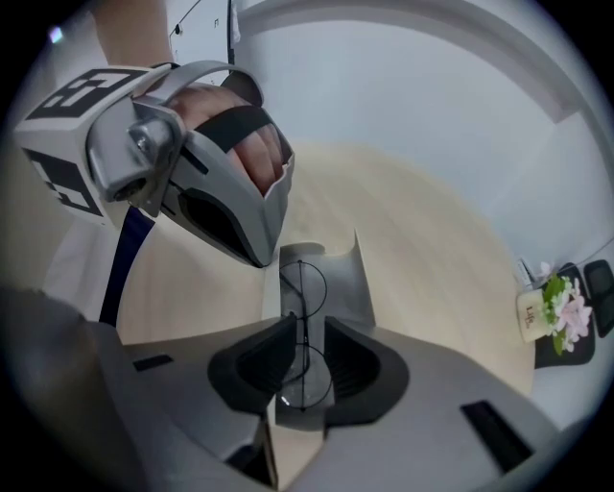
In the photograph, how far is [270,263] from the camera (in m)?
0.139

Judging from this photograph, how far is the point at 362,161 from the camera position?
0.331 meters

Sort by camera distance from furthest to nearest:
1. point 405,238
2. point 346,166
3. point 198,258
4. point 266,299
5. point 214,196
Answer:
point 346,166 → point 405,238 → point 198,258 → point 266,299 → point 214,196

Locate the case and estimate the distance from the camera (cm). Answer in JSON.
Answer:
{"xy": [341, 280], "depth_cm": 15.5}

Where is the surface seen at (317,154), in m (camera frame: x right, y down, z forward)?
(0.021, -0.230, 0.325)

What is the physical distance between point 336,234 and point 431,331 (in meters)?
0.171

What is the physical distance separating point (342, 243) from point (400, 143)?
639 millimetres

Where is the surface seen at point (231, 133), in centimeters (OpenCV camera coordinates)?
(-5.4, -7.9, 7.8)

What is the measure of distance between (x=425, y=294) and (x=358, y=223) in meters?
0.134

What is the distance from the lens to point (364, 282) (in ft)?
0.508

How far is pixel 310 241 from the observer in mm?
179

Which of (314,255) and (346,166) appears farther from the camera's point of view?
(346,166)

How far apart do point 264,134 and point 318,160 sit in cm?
23.2

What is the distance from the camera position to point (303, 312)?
13.3 centimetres

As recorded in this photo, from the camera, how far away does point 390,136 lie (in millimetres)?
490

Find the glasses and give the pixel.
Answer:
[310, 283]

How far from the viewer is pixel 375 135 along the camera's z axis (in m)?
0.505

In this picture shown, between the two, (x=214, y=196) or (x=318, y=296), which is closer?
(x=214, y=196)

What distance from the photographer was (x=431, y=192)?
0.999ft
